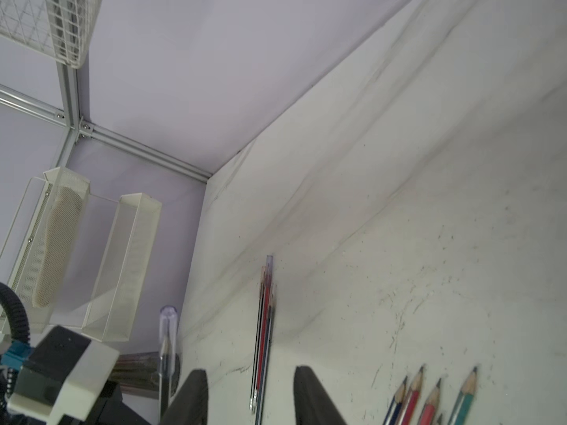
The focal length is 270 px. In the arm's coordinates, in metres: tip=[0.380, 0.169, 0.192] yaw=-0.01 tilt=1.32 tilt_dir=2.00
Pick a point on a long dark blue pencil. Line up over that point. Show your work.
Long dark blue pencil: pixel (395, 406)
Going straight down, the gripper lands at: (484, 405)
Error right in the picture ≈ -0.059 m
Error up in the picture ≈ 0.002 m
Picture right, in the arm's axes = (cos(yaw), sin(yaw)) = (cos(-0.01), sin(-0.01)) = (1.000, -0.010)
Picture up, in the arm's axes = (-sin(yaw), cos(yaw)) = (0.010, 1.000)
Move = error right · picture right + error up · picture up = -0.059 · (1.000, -0.010) + 0.002 · (0.010, 1.000) = (-0.059, 0.003) m
Goal = tip + move = (0.380, 0.169) + (-0.059, 0.003) = (0.321, 0.172) m
Distance to move = √((-0.059)² + 0.003²) = 0.059 m
Lined up before the move (within 0.02 m)? 0.059 ≥ 0.02, so no
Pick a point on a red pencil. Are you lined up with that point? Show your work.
Red pencil: pixel (431, 402)
Going straight down, the gripper lands at: (484, 405)
Error right in the picture ≈ -0.030 m
Error up in the picture ≈ 0.003 m
Picture right, in the arm's axes = (cos(yaw), sin(yaw)) = (cos(-0.01), sin(-0.01)) = (1.000, -0.010)
Picture up, in the arm's axes = (-sin(yaw), cos(yaw)) = (0.010, 1.000)
Move = error right · picture right + error up · picture up = -0.030 · (1.000, -0.010) + 0.003 · (0.010, 1.000) = (-0.030, 0.003) m
Goal = tip + move = (0.380, 0.169) + (-0.030, 0.003) = (0.350, 0.172) m
Distance to move = √((-0.030)² + 0.003²) = 0.030 m
Lined up (within 0.02 m)? 0.030 ≥ 0.02, so no
